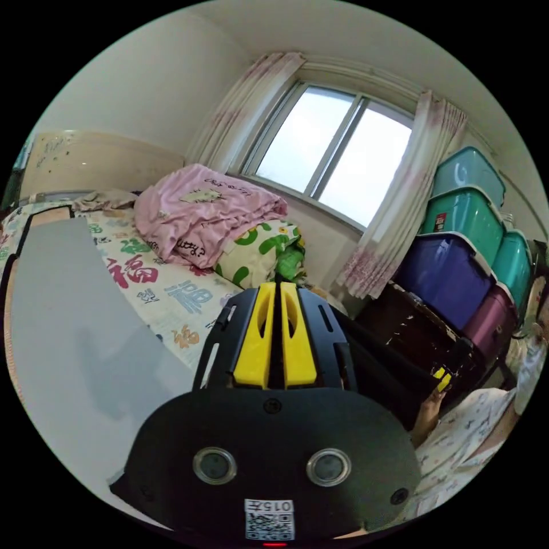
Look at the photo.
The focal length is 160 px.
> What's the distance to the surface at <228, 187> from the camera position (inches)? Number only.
42.9
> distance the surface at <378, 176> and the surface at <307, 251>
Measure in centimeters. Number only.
120.8
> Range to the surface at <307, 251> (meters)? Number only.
1.598
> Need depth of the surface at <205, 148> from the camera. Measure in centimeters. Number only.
148.9
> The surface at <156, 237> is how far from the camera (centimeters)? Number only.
77.7
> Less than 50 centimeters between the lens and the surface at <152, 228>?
No
